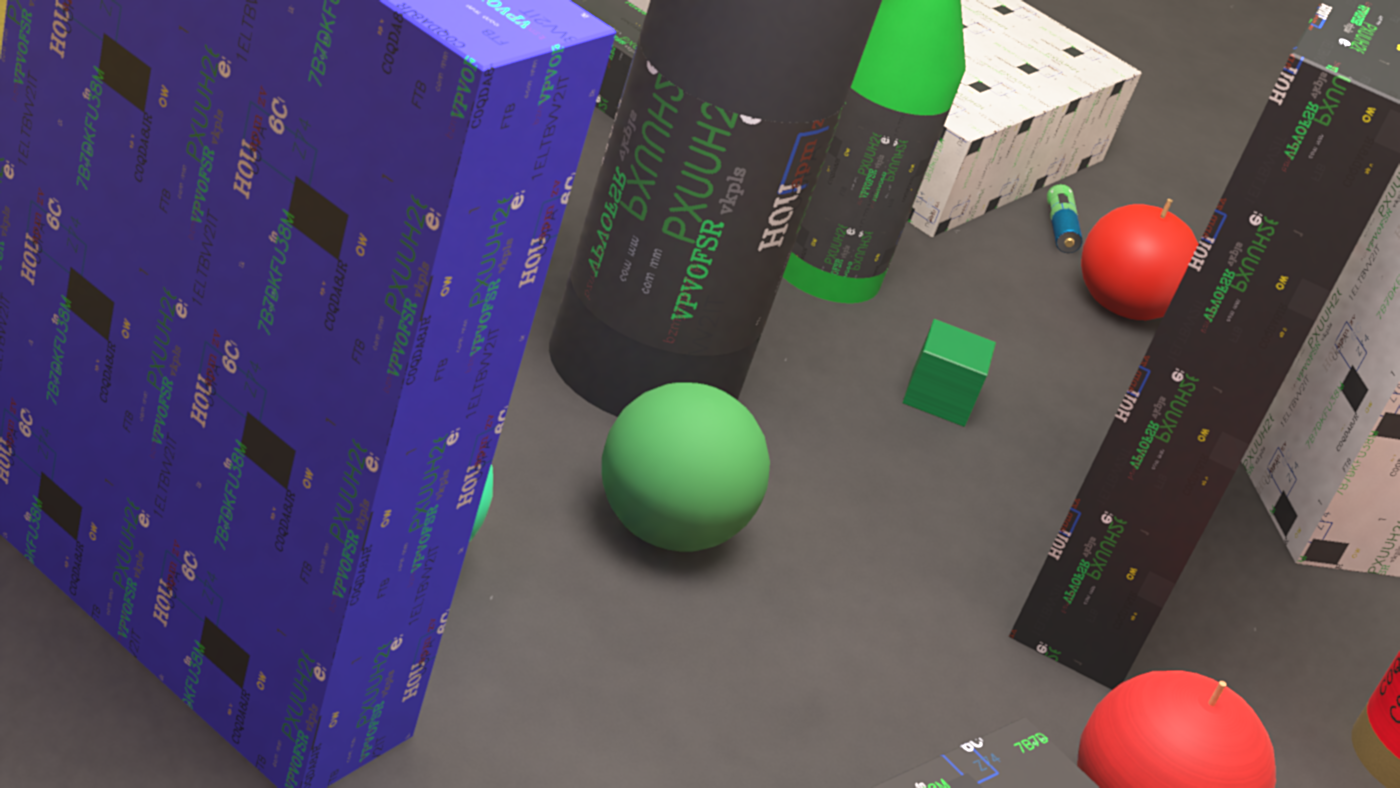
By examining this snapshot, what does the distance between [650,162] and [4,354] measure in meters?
0.268

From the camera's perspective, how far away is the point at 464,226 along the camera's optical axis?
23.84 inches

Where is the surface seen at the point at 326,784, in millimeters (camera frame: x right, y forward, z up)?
(-124, 733, -129)

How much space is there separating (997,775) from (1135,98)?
704mm

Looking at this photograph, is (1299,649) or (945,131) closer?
(1299,649)

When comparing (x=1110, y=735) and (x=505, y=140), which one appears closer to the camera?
(x=505, y=140)

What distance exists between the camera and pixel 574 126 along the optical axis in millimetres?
621

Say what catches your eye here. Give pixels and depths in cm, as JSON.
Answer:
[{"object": "block", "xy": [949, 373], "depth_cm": 100.6}]

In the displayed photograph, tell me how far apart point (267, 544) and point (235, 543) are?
16 millimetres

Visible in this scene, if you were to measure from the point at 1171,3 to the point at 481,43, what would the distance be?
1.029 m

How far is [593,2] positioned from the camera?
46.40 inches

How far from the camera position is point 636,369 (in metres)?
0.935

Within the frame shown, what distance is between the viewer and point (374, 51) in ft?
1.946

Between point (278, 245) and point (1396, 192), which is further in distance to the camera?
point (1396, 192)

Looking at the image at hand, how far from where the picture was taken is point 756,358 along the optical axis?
1.017 metres

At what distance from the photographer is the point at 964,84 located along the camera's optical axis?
3.852ft

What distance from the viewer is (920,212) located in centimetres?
115.5

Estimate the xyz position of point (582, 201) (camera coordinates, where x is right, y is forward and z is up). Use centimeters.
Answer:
(-5.8, 108.6, 9.4)
